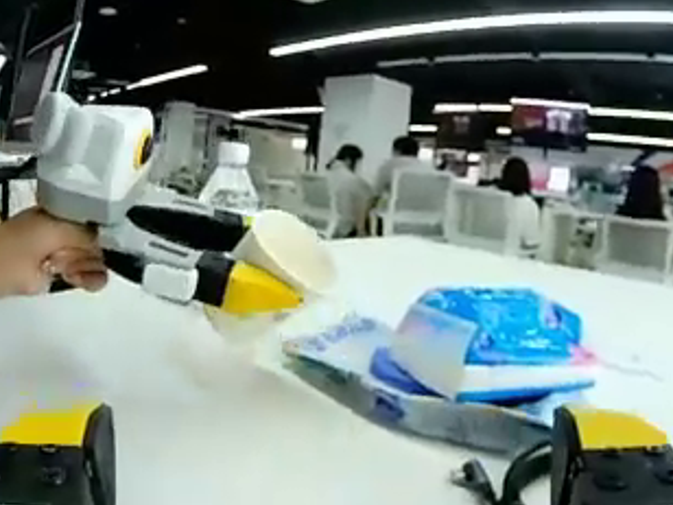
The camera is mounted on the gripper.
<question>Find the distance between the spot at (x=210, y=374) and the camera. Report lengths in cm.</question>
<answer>approx. 33.7 centimetres</answer>
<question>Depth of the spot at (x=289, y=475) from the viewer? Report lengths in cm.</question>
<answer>approx. 23.0 centimetres</answer>
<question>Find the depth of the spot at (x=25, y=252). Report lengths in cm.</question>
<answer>approx. 25.1 centimetres</answer>
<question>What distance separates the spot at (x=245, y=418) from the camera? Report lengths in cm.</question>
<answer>approx. 28.2 centimetres</answer>
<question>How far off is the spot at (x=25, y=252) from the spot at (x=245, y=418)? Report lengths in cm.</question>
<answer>approx. 17.8 centimetres</answer>
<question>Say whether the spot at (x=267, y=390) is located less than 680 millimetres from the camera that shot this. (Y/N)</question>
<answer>Y</answer>
